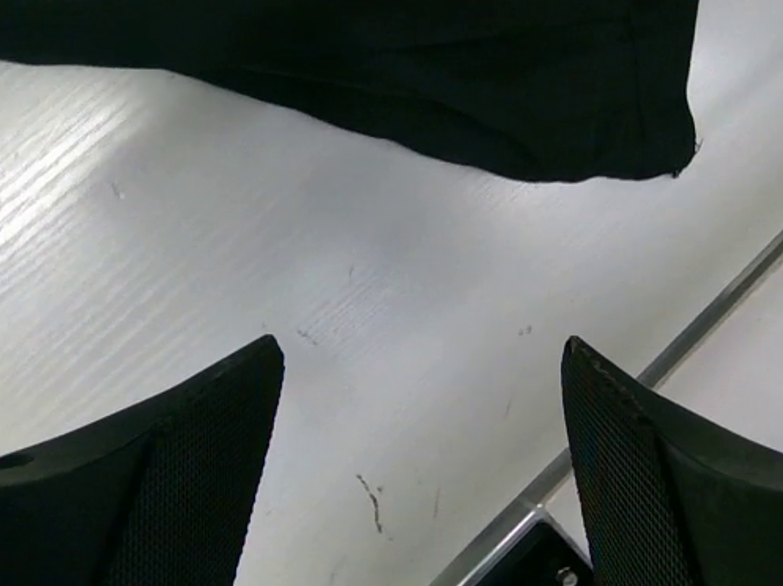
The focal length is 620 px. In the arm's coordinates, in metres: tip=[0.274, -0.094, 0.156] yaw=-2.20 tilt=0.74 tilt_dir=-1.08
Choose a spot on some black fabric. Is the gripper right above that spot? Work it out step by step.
Black fabric: pixel (503, 33)
Going straight down, the gripper lands at: (311, 245)
Offset right in the image: about 0.092 m
Offset up in the image: about 0.096 m
Image right, in the arm's axes = (cos(yaw), sin(yaw)) = (cos(-2.20), sin(-2.20)) = (-0.589, -0.808)
Image up, in the arm's axes = (-sin(yaw), cos(yaw)) = (0.808, -0.589)
Move = offset right * image right + offset up * image up = 0.092 * (-0.589, -0.808) + 0.096 * (0.808, -0.589) = (0.023, -0.131) m
New position = tip + move = (0.274, -0.094) + (0.023, -0.131) = (0.297, -0.225) m
Distance to move = sqrt(0.023^2 + (-0.131)^2) = 0.133 m
Lined up (within 0.02 m)? 0.133 >= 0.02, so no
